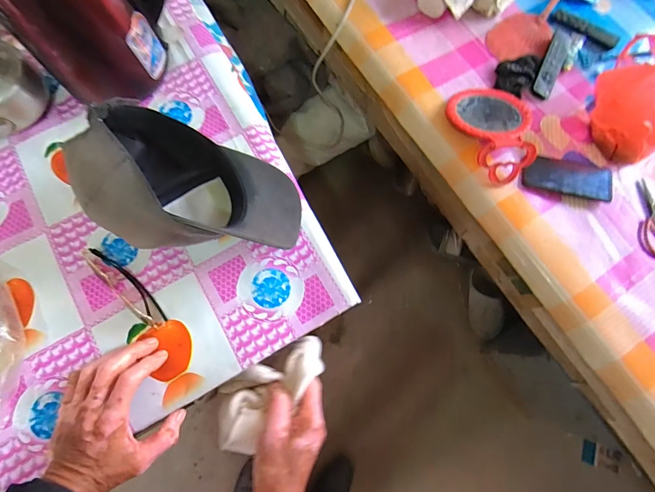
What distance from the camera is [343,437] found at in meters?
1.14

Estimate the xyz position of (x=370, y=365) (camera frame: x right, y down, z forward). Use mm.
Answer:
(145, 403, 1196)

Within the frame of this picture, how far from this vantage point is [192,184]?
494mm

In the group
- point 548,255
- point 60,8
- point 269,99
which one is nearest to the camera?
point 60,8

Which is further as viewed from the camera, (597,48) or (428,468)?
(428,468)

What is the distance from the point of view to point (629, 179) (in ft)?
2.26

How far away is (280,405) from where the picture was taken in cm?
41.8

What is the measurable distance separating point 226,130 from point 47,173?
0.841 ft

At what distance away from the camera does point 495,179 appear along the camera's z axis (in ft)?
2.17

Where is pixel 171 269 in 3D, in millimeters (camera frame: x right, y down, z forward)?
(-206, 31, 466)

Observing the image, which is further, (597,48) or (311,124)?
(311,124)

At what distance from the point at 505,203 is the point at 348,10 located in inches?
20.57

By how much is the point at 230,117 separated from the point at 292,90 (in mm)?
571

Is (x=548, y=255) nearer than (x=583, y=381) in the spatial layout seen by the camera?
Yes

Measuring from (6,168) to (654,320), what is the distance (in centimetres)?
106.3

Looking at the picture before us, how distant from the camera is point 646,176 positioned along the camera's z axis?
0.70m

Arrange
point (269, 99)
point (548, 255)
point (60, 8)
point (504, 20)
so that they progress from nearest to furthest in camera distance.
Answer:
point (60, 8), point (548, 255), point (504, 20), point (269, 99)

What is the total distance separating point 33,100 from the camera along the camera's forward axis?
49.5 cm

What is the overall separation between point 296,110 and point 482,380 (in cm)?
106.7

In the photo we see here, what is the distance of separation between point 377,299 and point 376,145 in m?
0.55

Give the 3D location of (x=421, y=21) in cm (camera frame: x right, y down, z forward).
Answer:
(20.8, -49.5, 78.2)

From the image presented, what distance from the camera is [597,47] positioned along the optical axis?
774 millimetres

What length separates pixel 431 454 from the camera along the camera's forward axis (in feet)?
3.85
